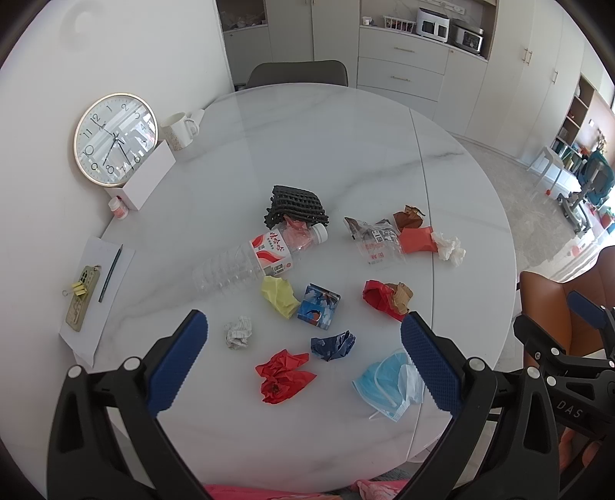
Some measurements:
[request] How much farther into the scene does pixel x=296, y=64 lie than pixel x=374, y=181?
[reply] about 34.1 centimetres
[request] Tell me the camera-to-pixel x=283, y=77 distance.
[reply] about 85.2 centimetres
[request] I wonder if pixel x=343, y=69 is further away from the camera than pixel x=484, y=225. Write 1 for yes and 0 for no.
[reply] 1
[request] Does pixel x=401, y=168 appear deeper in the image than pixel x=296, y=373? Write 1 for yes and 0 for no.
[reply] 1
